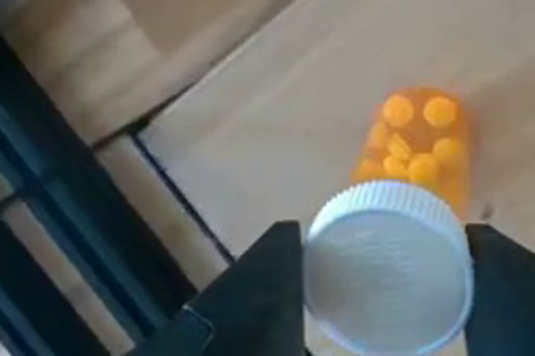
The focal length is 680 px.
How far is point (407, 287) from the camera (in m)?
0.100
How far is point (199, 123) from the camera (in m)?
0.210
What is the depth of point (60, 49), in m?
0.226
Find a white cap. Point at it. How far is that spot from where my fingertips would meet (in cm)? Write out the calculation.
Where the fingertips would meet: pixel (385, 254), depth ≈ 11.0 cm
White cap: pixel (388, 277), depth ≈ 10.0 cm
Forward = object depth - fingertip depth = 10.0 - 11.0 = -1.0 cm
Right of the fingertips ≈ 0.0 cm
Down from the fingertips ≈ 0.2 cm
Straight-line distance = √(forward² + right² + down²) = √((-1.0)² + 0.0² + 0.2²) = 1.0 cm
